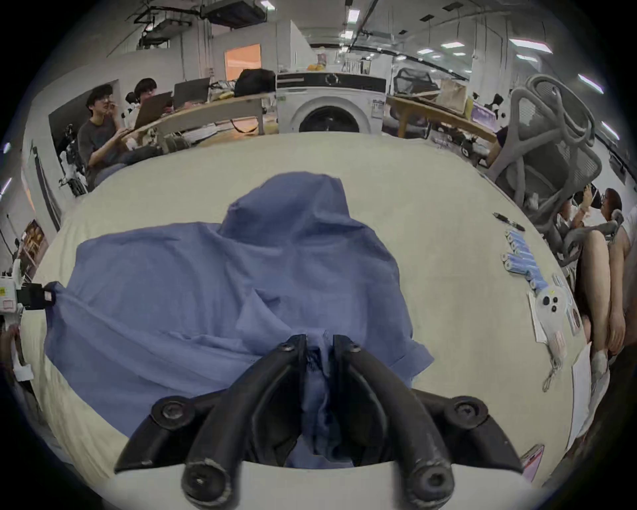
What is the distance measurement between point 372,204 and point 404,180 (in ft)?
0.473

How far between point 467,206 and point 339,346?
1.332 ft

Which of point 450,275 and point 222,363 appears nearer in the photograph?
point 222,363

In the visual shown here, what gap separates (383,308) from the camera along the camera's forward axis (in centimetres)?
15.2

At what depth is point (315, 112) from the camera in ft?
2.747

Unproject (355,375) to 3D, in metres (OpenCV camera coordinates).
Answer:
(0.016, 0.051, 0.069)

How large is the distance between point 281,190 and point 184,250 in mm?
143

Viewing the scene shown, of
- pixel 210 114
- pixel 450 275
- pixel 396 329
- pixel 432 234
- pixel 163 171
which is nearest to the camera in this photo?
pixel 396 329

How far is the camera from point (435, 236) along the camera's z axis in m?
0.242

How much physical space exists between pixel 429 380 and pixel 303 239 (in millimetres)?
191

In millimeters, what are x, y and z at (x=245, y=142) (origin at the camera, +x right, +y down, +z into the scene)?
(-268, -409, 577)

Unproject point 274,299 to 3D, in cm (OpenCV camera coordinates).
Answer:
(-3.6, 3.6, 14.9)

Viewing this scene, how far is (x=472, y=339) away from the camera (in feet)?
0.471

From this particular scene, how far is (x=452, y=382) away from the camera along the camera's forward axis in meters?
0.119

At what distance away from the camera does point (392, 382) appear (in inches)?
2.38

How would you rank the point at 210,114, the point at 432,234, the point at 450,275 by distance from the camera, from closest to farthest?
the point at 450,275
the point at 432,234
the point at 210,114

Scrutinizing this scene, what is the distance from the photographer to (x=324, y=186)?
22.5 centimetres

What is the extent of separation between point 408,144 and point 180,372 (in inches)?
33.93

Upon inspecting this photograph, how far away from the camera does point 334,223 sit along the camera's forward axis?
20.6 cm

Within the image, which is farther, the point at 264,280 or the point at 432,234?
the point at 432,234

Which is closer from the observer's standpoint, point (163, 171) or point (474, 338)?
point (474, 338)

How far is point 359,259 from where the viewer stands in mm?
192

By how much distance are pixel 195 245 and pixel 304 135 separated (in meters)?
0.605
